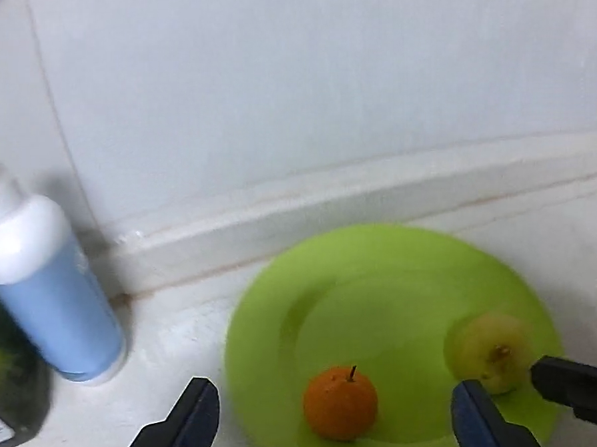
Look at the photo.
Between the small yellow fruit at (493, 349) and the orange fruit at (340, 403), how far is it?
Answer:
0.088 m.
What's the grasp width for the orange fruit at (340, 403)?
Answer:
0.039 m.
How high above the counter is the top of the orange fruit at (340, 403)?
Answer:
0.042 m.
